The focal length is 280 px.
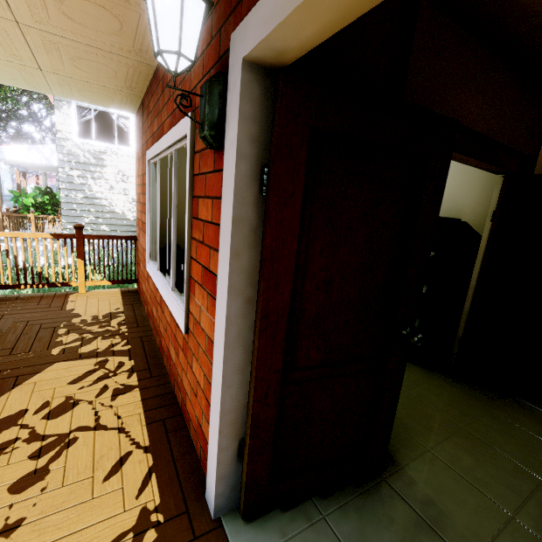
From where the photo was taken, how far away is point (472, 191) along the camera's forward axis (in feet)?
9.74

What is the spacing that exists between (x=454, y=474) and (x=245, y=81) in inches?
101

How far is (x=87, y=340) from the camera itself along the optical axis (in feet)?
10.1

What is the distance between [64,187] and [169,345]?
11118mm

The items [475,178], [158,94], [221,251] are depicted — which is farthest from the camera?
[475,178]

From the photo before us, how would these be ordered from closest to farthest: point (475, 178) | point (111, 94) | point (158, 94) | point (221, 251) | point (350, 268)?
point (221, 251) → point (350, 268) → point (158, 94) → point (475, 178) → point (111, 94)

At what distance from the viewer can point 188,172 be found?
5.59ft

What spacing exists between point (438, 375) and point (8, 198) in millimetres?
67776

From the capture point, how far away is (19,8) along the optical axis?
6.47 feet

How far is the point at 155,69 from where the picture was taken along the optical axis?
271 cm

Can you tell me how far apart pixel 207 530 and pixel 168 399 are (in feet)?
3.46

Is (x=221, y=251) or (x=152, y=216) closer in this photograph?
(x=221, y=251)

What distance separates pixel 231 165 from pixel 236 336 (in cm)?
73

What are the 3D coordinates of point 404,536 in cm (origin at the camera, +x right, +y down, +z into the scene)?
(70, 139, 147)

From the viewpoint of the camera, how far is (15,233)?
12.9 feet

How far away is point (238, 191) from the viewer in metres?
1.11

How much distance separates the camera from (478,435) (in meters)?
2.22

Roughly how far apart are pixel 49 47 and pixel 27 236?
259cm

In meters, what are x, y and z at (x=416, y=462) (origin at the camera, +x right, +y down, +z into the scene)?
(1.00, 1.31, 1.92)

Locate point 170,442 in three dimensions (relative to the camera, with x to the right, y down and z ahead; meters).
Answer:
(-0.68, 1.16, 1.90)

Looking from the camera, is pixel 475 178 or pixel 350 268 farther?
pixel 475 178

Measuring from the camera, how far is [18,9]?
198 cm
